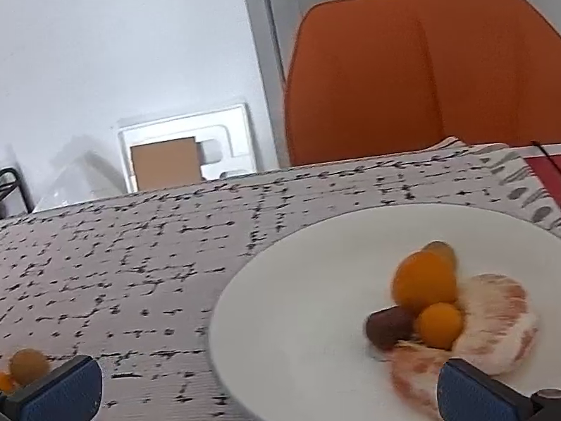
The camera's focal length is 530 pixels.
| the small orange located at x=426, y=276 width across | 3.7 centimetres |
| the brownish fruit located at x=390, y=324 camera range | 26.5 centimetres |
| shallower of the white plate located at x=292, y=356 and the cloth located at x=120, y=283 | the white plate |
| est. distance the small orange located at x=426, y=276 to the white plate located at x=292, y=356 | 8.4 centimetres |
